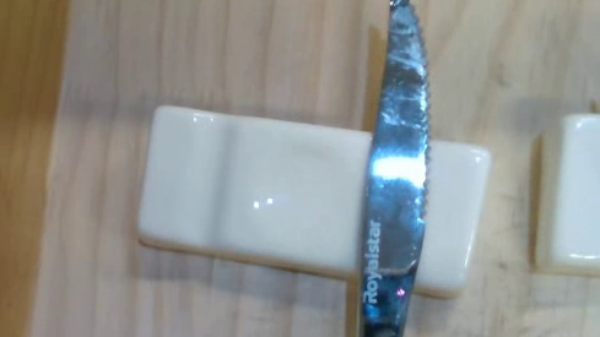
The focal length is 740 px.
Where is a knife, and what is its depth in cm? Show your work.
Position in the image: (395, 185)
Endpoints: (362, 233), (423, 237)
Size in the image = √((423 - 362)² + (237 - 233)²) = 61 px
True size ≈ 1.7 cm
Depth = focal length · true size / size in the image = 740 · 1.7 / 61 = 20.6 cm
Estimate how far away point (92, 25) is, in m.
0.27
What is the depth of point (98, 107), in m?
0.26
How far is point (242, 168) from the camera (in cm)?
23.1
